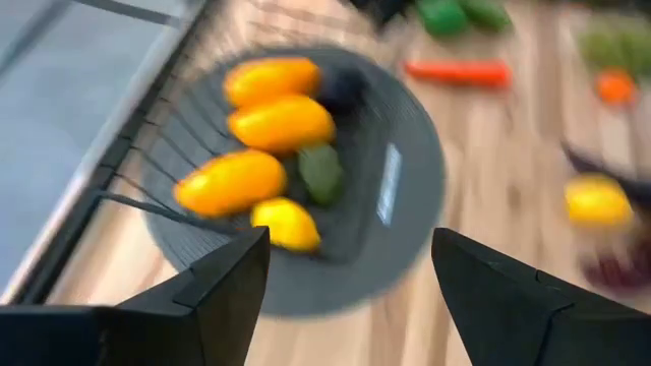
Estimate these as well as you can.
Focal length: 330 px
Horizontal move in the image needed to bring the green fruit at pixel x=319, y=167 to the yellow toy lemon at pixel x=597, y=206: right.
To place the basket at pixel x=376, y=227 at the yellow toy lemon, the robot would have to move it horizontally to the right in the image.
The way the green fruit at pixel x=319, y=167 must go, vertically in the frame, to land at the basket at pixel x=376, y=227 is down.
